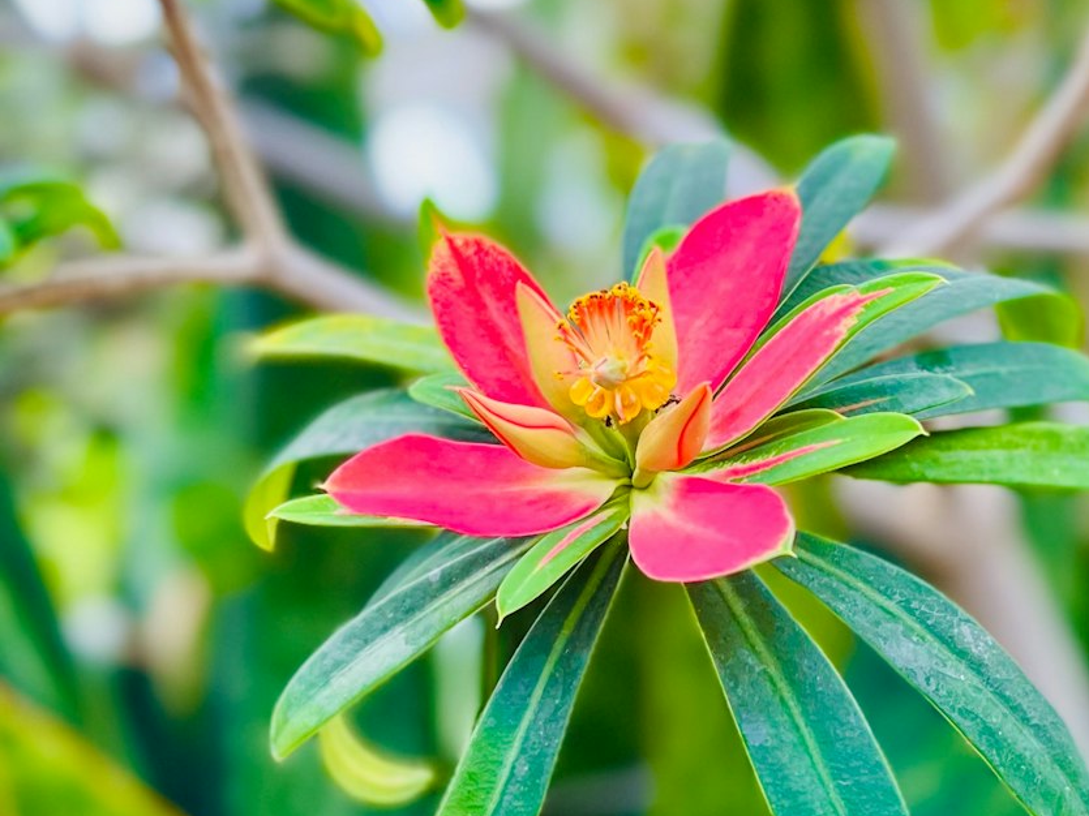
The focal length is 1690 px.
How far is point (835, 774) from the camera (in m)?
0.224
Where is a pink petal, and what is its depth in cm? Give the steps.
Position in the image: (464, 486)
Edge pixels: (333, 475), (604, 498)
Size in the image = √((604 - 333)² + (498 - 475)²) = 272 px
Actual size ≈ 3.7 cm
Distance from the camera = focal length × actual size / size in the image = 1690 × 3.7 / 272 = 23.0 cm
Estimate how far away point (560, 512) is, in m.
0.237
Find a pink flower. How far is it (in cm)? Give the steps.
Position in the image: (620, 399)
Edge pixels: (329, 485), (875, 295)
Size in the image = √((875 - 329)² + (485 - 295)²) = 578 px
Actual size ≈ 8.4 cm
Distance from the camera = focal length × actual size / size in the image = 1690 × 8.4 / 578 = 24.6 cm
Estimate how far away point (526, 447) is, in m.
0.242
